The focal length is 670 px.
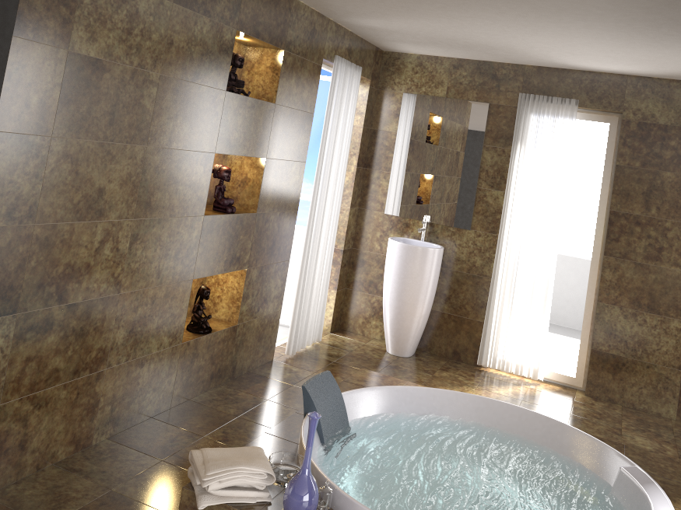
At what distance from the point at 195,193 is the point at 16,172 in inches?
47.0

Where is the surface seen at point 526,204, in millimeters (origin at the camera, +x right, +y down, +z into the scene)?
(1499, -397, 5424)

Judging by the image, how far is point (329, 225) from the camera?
213 inches

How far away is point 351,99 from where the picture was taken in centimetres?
531

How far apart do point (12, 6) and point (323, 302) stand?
360cm

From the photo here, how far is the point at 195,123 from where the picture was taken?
3.57 meters

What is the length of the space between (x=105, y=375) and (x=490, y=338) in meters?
3.20

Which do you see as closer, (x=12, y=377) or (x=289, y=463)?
(x=12, y=377)

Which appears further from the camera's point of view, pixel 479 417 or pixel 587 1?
pixel 479 417

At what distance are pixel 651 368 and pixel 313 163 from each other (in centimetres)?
309

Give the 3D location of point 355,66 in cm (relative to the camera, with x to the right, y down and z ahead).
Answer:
(11, -149, 522)

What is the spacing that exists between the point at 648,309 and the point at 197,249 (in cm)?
341

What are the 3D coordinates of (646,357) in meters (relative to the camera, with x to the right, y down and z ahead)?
(2.28, 0.75, 5.24)

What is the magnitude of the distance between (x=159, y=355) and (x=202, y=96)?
1.39 metres

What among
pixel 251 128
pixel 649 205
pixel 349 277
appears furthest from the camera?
pixel 349 277

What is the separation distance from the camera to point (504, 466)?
3781mm

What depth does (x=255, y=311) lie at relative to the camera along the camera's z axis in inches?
185

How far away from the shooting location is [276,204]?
182 inches

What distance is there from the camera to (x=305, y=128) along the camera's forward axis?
4.75 m

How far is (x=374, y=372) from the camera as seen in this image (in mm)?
4789

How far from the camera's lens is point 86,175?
9.71 feet

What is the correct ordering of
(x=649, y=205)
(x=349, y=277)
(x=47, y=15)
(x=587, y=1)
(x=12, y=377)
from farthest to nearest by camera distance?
(x=349, y=277)
(x=649, y=205)
(x=587, y=1)
(x=12, y=377)
(x=47, y=15)

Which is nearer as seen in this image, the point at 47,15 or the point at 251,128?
the point at 47,15
